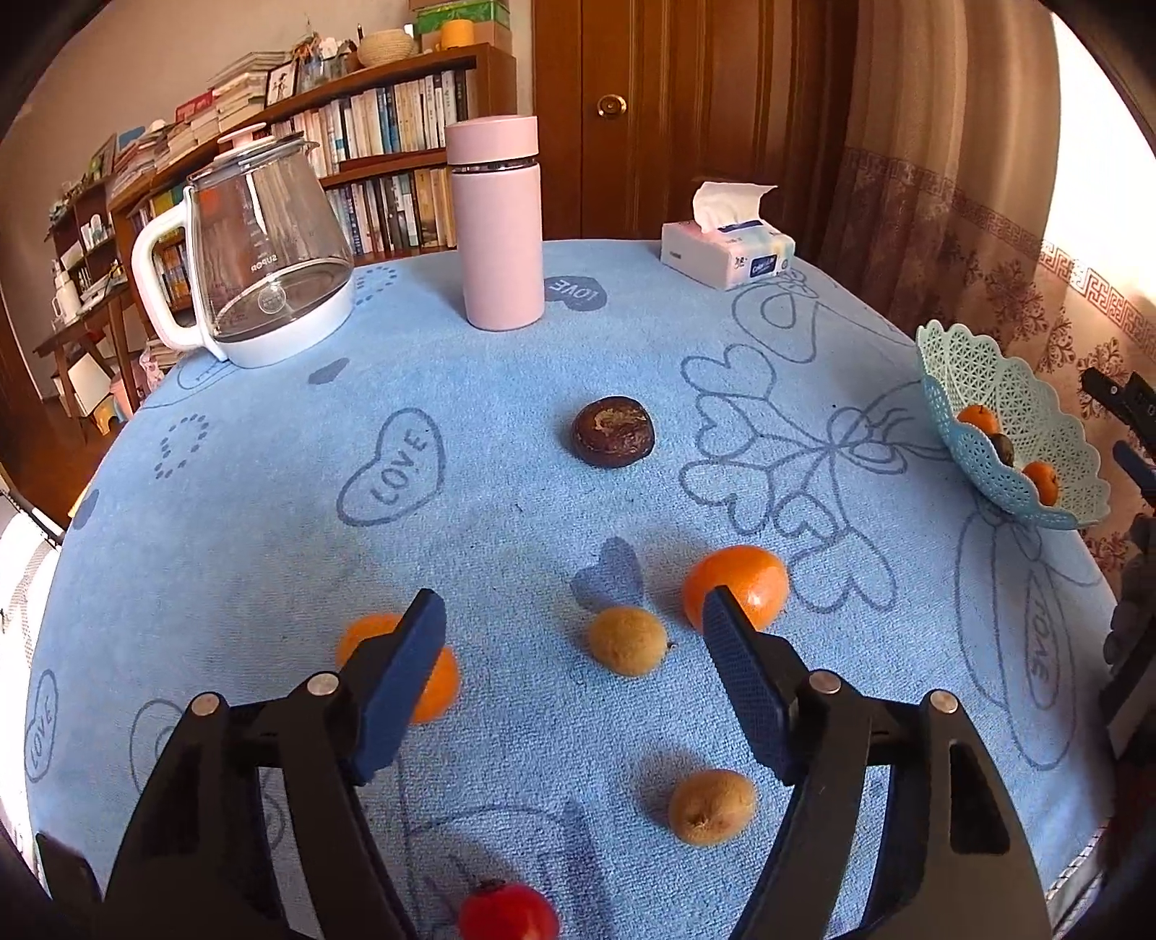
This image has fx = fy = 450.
(1) What's nearer the camera in this picture, the brown fruit @ <627, 641> or the pink flask? Answer in a sentence.
Solution: Between the brown fruit @ <627, 641> and the pink flask, the one more in the foreground is the brown fruit.
(2) Estimate the real-world distance between the pink flask @ <499, 218> and the table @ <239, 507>. No need to be exact. Answer in a sentence.
Solution: The distance from the pink flask to the table is 10 inches.
(3) Work out which of the tissue pack and the table is closer to the camera. Answer in a sentence.
Solution: Comparing the tissue pack with the table, the nearer to the camera is the table.
(4) narrower than 3 inches, the dark fruit @ <615, 432>?
Solution: yes
(5) Please tell me the depth of the dark fruit @ <615, 432> as seen from the camera. No need to be exact. Answer in a sentence.
Solution: The camera sees the dark fruit @ <615, 432> at a depth of 8 inches.
